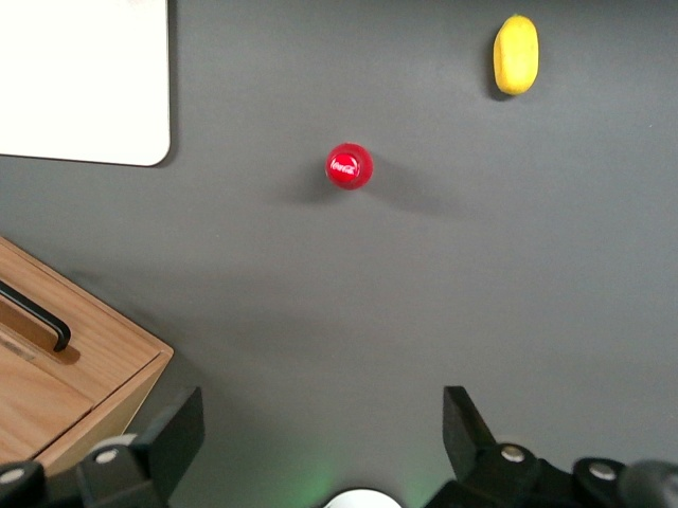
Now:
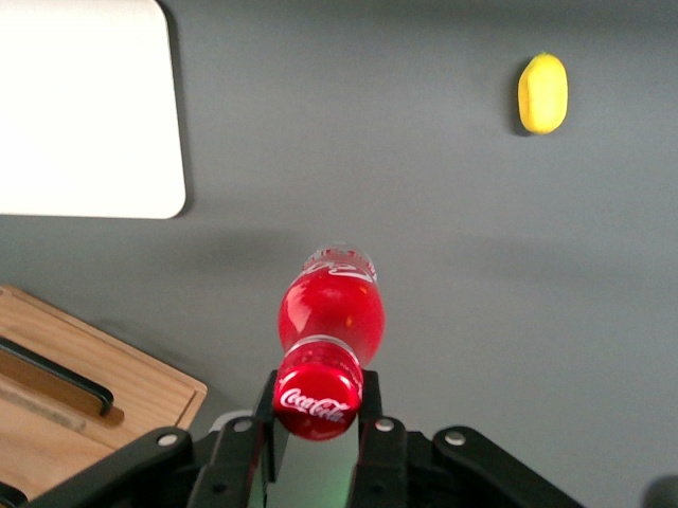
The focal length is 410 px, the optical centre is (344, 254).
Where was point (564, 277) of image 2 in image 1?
[544, 249]
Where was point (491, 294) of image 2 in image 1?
[469, 264]
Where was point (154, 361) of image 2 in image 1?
[123, 318]
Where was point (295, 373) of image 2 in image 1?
moved
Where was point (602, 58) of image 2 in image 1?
[574, 26]
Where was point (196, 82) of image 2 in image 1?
[189, 34]
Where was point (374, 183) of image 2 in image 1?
[353, 140]
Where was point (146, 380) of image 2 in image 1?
[111, 332]
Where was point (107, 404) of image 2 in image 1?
[63, 340]
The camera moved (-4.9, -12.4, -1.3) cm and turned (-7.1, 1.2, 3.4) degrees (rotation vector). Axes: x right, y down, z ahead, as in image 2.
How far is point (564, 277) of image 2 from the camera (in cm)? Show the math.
In image 1: (544, 249)
Lens distortion: small
Corrected for the turn = (544, 249) rotated by (7.1, -1.2, -3.4) degrees = (533, 187)
Shift in y = 187 - 277 = -90 px
Pixels from centre = 187 - 254 = -67 px
Depth = (focal length * move down - pixels from centre * move ahead) / shift = (410 * (-12.4) - (-67) * (-1.3)) / (-90) = (-5084 - 87.1) / (-90) = -5171.1 / (-90) = 57.5 cm
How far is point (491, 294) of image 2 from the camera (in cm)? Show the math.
In image 1: (469, 264)
Lens distortion: small
Corrected for the turn = (469, 264) rotated by (7.1, -1.2, -3.4) degrees = (459, 206)
Shift in y = 206 - 294 = -88 px
Pixels from centre = 206 - 254 = -48 px
Depth = (focal length * move down - pixels from centre * move ahead) / shift = (410 * (-12.4) - (-48) * (-1.3)) / (-88) = (-5084 - 62.4) / (-88) = -5146.4 / (-88) = 58.5 cm
